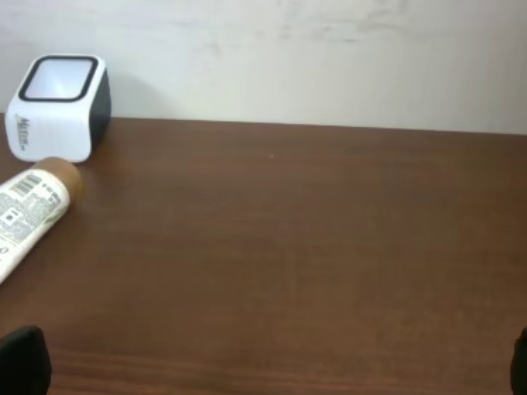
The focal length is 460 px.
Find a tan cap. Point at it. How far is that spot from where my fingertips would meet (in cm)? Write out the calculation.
Where the fingertips would meet: at (272, 352), depth ≈ 9.5 cm
Tan cap: at (57, 165), depth ≈ 40.1 cm
Forward = object depth - fingertip depth = 40.1 - 9.5 = 30.6 cm
Right of the fingertips ≈ -19.0 cm
Down from the fingertips ≈ -5.1 cm
Straight-line distance = √(forward² + right² + down²) = √(30.6² + (-19.0)² + (-5.1)²) = 36.4 cm
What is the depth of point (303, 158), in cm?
53.9
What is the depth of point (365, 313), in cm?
32.8
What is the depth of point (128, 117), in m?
0.627
